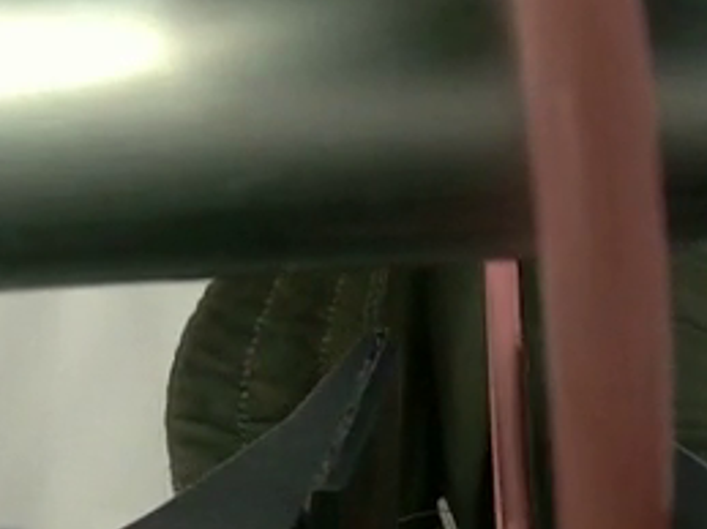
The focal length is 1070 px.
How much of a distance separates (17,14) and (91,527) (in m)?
0.535

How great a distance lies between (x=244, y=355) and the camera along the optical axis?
0.775 ft

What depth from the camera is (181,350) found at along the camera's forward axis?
0.235m

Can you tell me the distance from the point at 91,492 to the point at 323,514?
0.515 m

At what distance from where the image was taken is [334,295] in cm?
24.1

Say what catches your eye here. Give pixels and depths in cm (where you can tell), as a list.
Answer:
- pink hanger (547,96)
- olive waistband (260,372): 23.6 cm

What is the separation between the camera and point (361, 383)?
0.122 m

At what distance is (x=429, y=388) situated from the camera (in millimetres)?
255

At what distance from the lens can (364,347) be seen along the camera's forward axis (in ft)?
0.452

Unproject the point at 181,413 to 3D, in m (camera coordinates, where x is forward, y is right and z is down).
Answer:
(0.233, -0.036, 0.031)

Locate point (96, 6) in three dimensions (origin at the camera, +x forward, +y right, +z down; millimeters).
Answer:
(65, -15, -15)

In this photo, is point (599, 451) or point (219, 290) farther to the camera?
point (219, 290)

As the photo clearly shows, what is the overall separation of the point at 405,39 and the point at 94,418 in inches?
21.81

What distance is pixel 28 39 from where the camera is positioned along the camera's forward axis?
0.218 ft

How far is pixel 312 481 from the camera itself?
0.094 metres

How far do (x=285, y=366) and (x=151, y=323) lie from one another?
1.260ft
